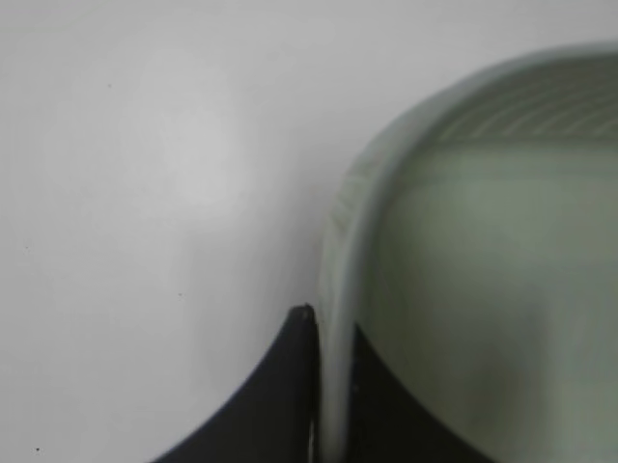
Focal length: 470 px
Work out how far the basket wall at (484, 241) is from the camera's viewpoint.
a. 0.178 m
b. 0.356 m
a. 0.178 m

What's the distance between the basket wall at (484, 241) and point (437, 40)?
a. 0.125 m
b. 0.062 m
a. 0.125 m

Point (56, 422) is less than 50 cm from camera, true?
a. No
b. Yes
b. Yes

